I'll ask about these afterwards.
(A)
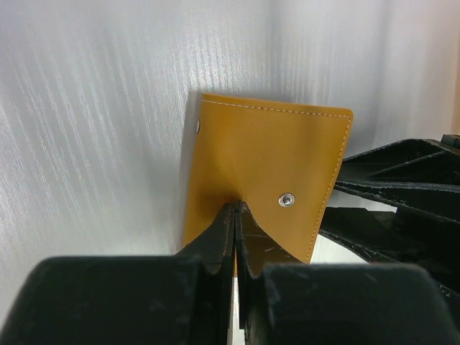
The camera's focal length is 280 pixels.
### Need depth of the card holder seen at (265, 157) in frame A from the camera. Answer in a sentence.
Looking through the camera, the card holder seen at (265, 157) in frame A is about 13.8 cm away.

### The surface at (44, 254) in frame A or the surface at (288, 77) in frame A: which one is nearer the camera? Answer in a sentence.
Looking at the surface at (44, 254) in frame A and the surface at (288, 77) in frame A, the camera sits closer to the surface at (44, 254) in frame A.

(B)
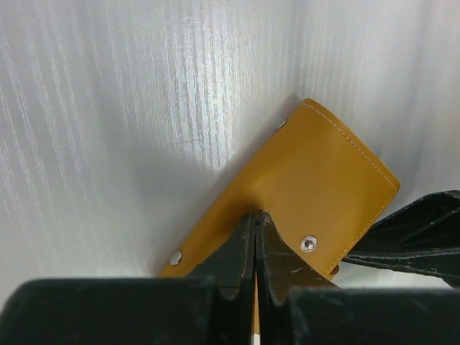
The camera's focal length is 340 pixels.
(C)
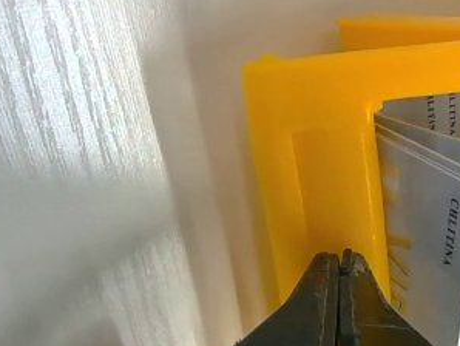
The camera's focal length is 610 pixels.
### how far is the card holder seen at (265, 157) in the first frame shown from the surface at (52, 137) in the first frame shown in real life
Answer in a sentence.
The 3D distance between the surface at (52, 137) in the first frame shown and the card holder seen at (265, 157) in the first frame shown comes to 9.2 cm.

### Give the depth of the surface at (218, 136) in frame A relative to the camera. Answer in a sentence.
The surface at (218, 136) in frame A sits 13.0 cm from the camera.

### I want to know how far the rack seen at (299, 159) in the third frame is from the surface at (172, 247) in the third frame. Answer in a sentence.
A string stretched from the rack seen at (299, 159) in the third frame to the surface at (172, 247) in the third frame would measure 4.5 cm.

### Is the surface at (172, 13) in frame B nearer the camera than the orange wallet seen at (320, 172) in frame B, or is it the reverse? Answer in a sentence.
When the surface at (172, 13) in frame B and the orange wallet seen at (320, 172) in frame B are compared by distance to the camera, the closer is the surface at (172, 13) in frame B.

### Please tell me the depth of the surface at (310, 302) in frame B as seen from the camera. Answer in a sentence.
The surface at (310, 302) in frame B sits 3.2 cm from the camera.

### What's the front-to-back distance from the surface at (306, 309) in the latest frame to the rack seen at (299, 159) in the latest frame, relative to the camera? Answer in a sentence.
The difference in camera distance, the rack seen at (299, 159) in the latest frame minus the surface at (306, 309) in the latest frame, is 3.8 cm.

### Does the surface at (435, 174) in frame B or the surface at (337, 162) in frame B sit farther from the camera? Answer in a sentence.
Of the surface at (435, 174) in frame B and the surface at (337, 162) in frame B, the one sitting further away is the surface at (435, 174) in frame B.

